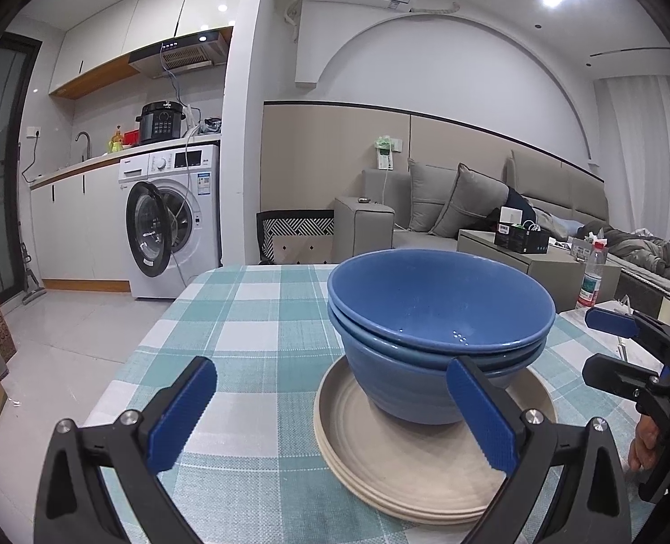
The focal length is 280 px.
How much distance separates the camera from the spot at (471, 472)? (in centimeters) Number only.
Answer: 14
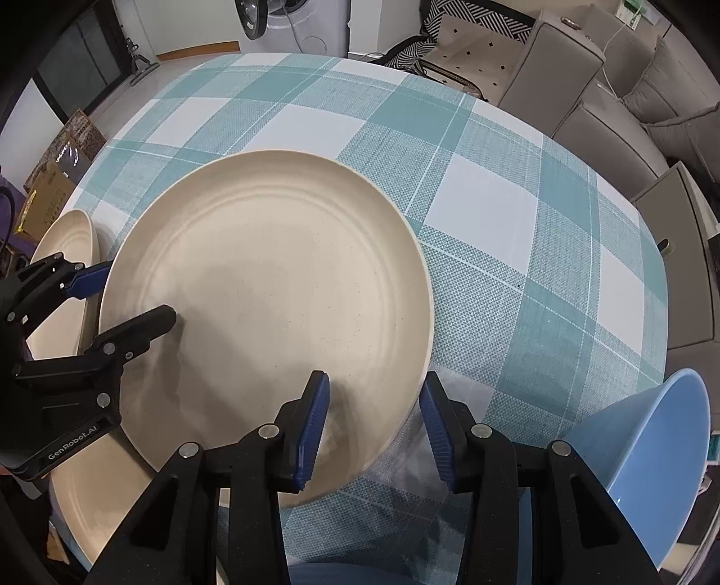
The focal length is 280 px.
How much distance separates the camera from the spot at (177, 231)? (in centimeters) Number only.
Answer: 14
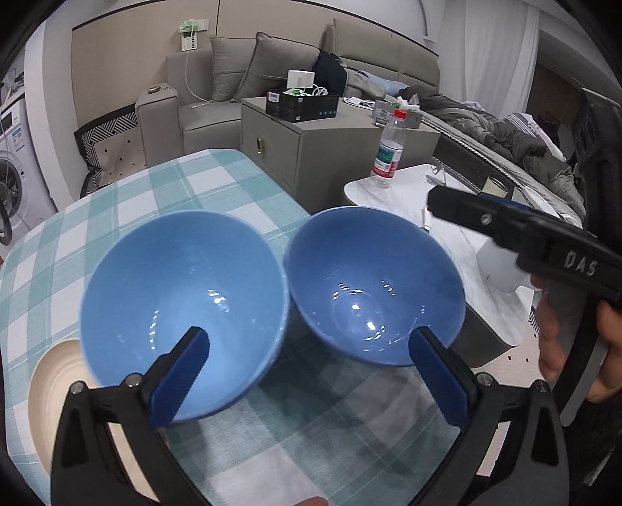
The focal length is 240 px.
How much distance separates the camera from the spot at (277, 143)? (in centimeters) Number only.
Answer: 63
